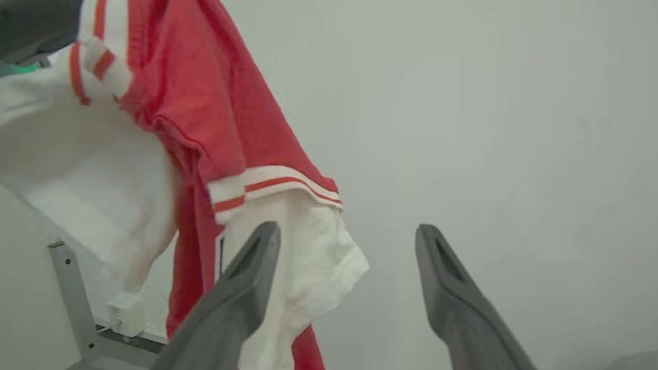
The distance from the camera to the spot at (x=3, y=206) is 0.702 m.
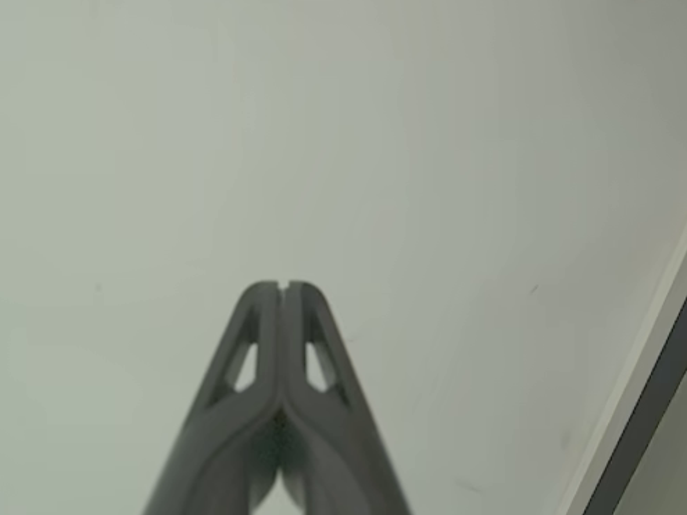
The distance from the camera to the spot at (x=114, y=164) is 0.551 m.
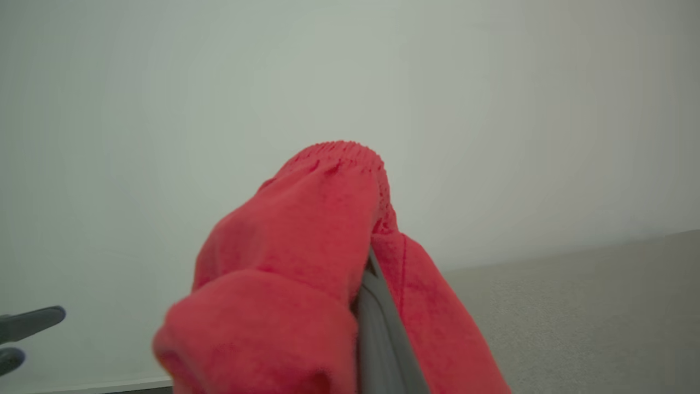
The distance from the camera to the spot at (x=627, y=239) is 0.693 m.
